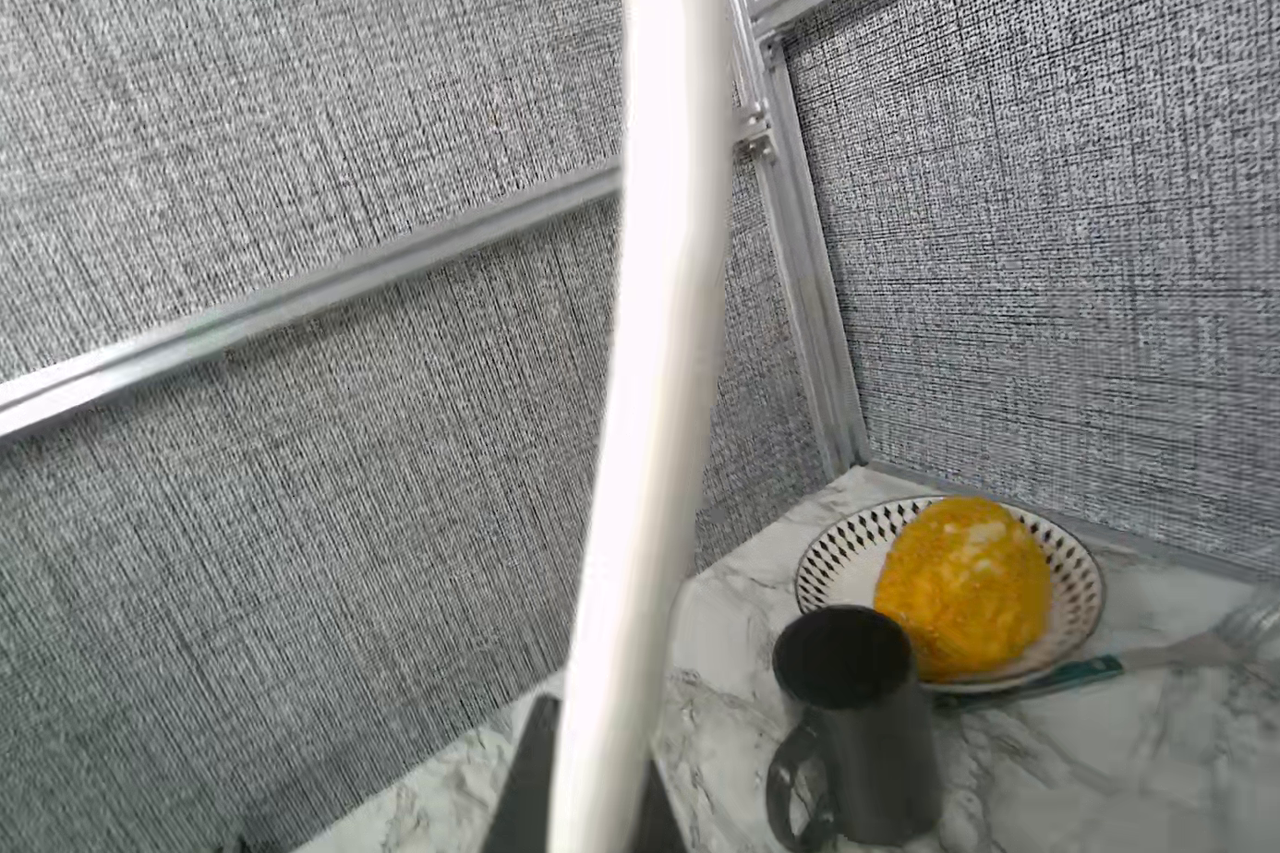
[request] Determine the physical width of the black mug.
[reply] 79 millimetres
[request] I want to know how far the patterned plate is from the camera.
[reply] 567 millimetres
[request] Please tell me the depth of the orange speckled fruit as seen from the camera.
[reply] 428 millimetres
